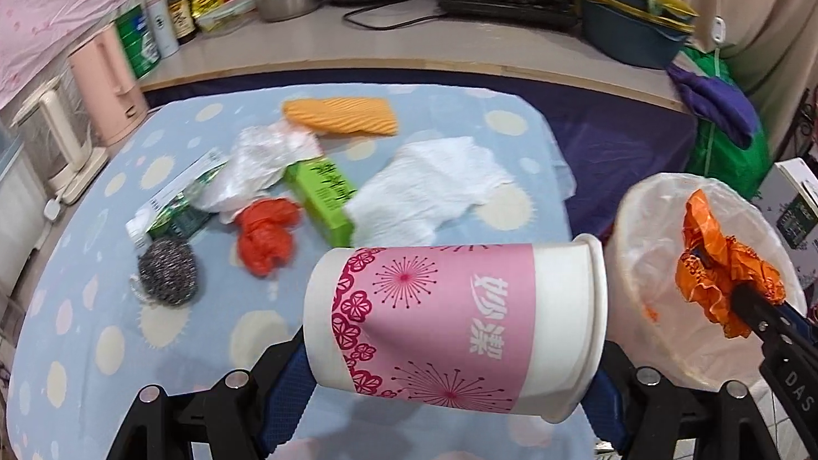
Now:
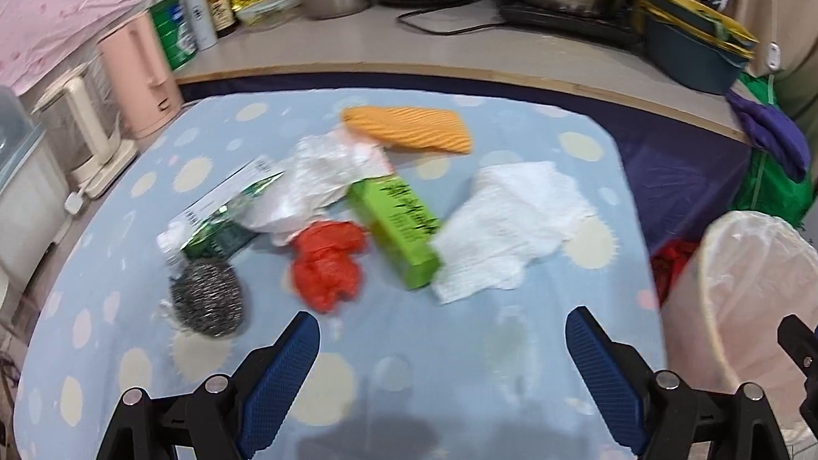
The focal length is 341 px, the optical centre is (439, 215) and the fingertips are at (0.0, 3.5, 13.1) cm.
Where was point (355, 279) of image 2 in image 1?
[288, 246]
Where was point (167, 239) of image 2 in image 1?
[135, 225]
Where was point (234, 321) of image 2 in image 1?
[189, 288]
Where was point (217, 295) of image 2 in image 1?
[174, 265]
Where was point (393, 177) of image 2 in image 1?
[322, 158]
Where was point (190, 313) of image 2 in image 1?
[153, 282]
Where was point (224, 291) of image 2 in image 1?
[180, 261]
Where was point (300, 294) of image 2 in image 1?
[244, 264]
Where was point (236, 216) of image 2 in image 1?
[191, 200]
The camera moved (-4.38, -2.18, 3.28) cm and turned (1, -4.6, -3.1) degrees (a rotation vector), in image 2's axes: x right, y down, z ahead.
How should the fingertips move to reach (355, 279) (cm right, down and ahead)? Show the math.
Same point in image 1: (288, 246)
Lens distortion: too large to triangulate
Depth by eye ≈ 23.1 cm
Right of the camera ≈ -6.0 cm
Down from the camera ≈ 4.4 cm
Offset = (right, down, depth) − fingertips = (-6.0, 4.4, 23.1) − (0.0, 3.5, 13.1) = (-6.0, 0.9, 10.0) cm
Between the fingers? no
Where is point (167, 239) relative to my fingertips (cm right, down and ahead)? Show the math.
Same point in image 1: (135, 225)
Lens distortion: too large to triangulate
Depth by eye ≈ 21.0 cm
Right of the camera ≈ -22.0 cm
Down from the camera ≈ 1.9 cm
Offset = (right, down, depth) − fingertips = (-22.0, 1.9, 21.0) − (0.0, 3.5, 13.1) = (-22.0, -1.6, 7.9) cm
Between the fingers? no
